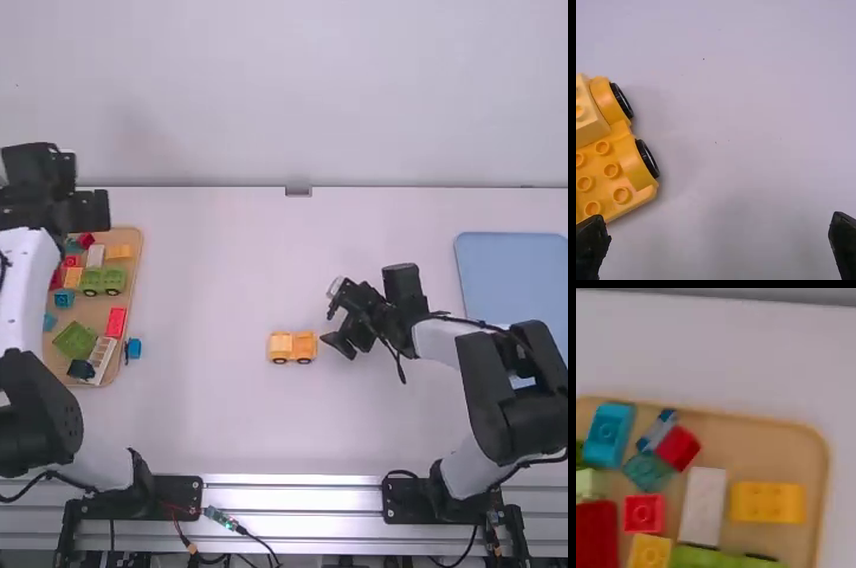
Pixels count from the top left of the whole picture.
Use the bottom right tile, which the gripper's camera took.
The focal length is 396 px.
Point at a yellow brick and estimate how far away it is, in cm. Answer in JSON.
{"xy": [767, 502], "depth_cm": 31.9}
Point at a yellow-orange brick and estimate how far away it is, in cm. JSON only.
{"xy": [648, 566], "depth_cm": 32.1}
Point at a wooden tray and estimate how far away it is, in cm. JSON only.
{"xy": [810, 492], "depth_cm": 33.3}
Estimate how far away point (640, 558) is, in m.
0.33
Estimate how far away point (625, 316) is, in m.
0.44
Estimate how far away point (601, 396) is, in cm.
40.7
